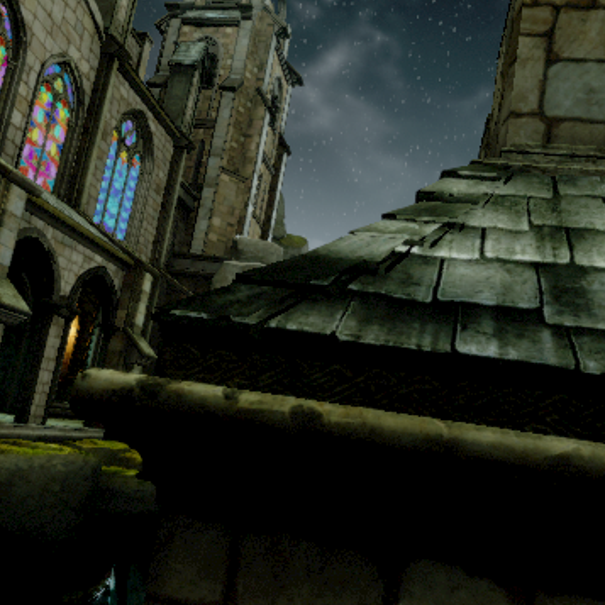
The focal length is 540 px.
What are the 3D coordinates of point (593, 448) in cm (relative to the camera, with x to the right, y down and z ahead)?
(83, 42, 147)

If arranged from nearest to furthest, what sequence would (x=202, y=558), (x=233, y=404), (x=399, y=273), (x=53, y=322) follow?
(x=233, y=404), (x=202, y=558), (x=399, y=273), (x=53, y=322)

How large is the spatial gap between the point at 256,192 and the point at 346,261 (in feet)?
99.2

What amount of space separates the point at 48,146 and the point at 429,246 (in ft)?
68.4

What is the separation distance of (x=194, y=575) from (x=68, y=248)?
14.8m

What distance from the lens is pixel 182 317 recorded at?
2005mm

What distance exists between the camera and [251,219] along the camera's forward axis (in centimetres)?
3148

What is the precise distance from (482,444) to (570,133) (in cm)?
268

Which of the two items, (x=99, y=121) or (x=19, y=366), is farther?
(x=99, y=121)

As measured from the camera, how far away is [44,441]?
1367cm

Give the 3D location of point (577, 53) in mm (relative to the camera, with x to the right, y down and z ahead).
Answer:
(1765, -1574, 3567)

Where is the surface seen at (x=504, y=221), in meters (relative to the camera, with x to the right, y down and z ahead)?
(1.00, -0.39, 2.69)

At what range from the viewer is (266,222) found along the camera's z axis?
109 feet

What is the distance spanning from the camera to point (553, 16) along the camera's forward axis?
367cm

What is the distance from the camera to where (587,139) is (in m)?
3.41

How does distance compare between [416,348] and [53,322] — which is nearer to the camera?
[416,348]

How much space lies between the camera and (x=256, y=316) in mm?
2055

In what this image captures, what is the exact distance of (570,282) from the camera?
7.35 ft

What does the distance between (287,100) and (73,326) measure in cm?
1957

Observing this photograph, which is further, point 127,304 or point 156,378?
point 127,304

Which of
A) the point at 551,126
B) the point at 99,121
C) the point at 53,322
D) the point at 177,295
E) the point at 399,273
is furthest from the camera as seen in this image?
the point at 177,295

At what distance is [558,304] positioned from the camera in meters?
2.09

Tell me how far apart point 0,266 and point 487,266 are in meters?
12.2
